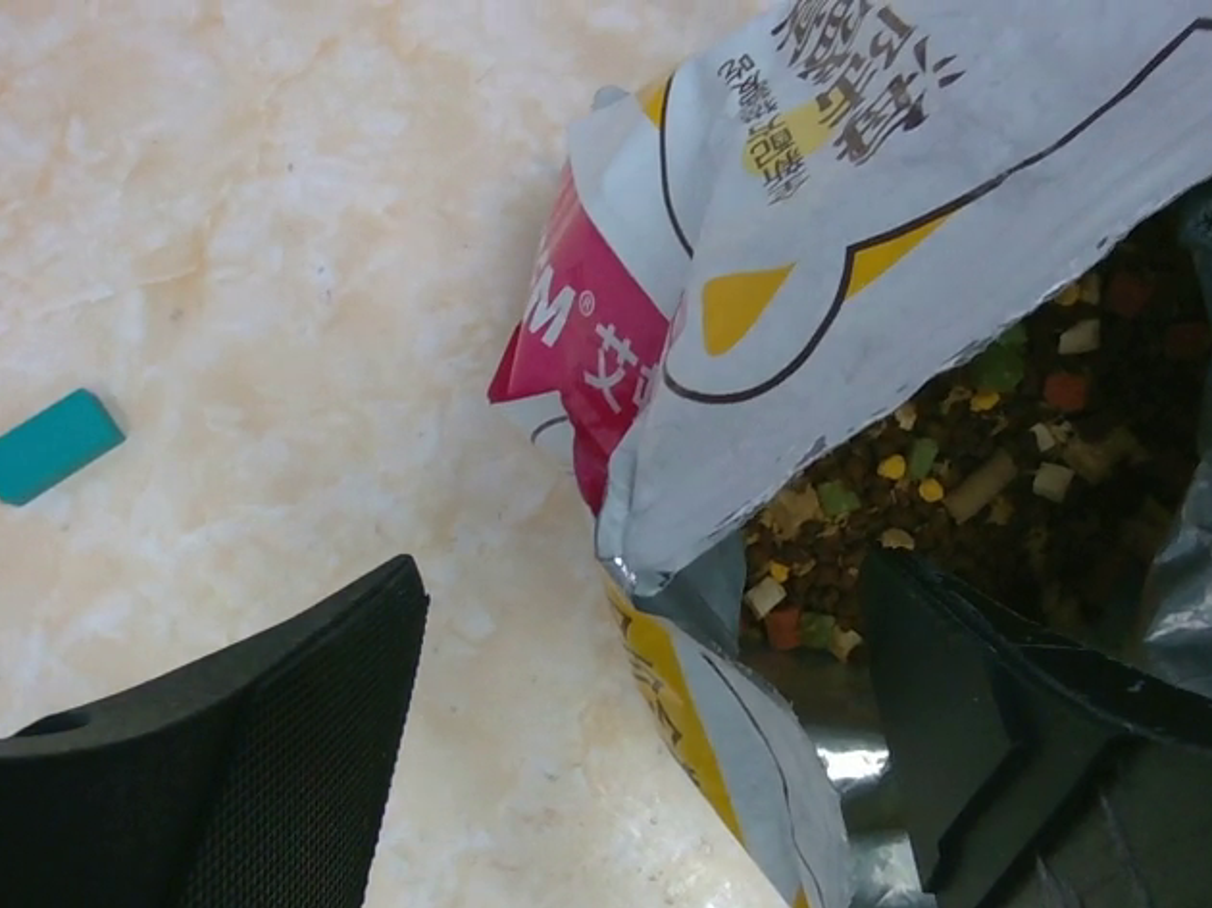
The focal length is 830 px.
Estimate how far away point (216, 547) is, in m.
0.351
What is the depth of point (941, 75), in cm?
13.4
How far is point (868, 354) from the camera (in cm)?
11.8
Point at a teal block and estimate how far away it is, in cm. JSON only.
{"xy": [29, 460], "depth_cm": 33.8}
